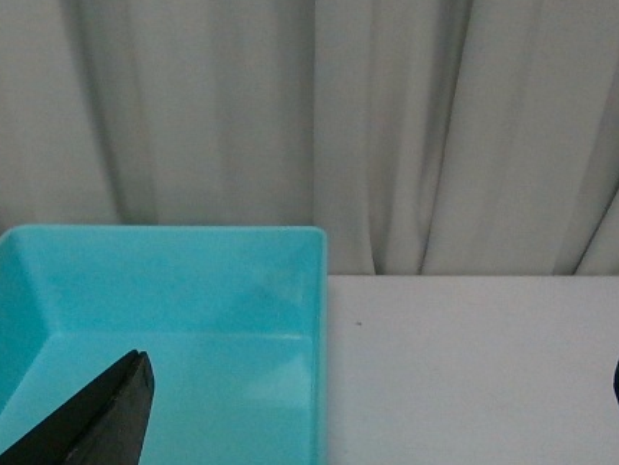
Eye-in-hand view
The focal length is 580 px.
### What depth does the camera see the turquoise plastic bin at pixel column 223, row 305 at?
17.6 inches

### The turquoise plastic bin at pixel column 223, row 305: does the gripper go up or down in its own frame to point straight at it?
Down

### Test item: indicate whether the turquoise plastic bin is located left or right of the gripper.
Left

